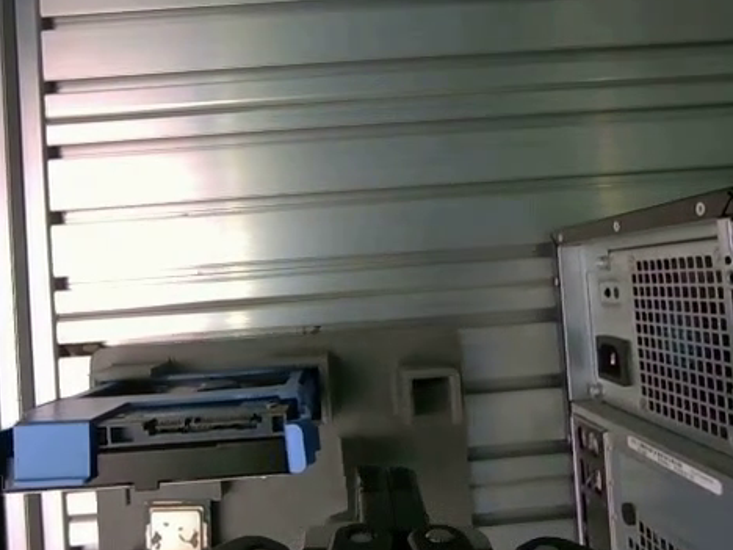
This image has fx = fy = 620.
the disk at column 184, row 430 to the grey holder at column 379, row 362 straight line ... 169 millimeters
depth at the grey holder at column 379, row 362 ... 369 millimeters
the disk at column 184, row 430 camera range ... 216 millimeters
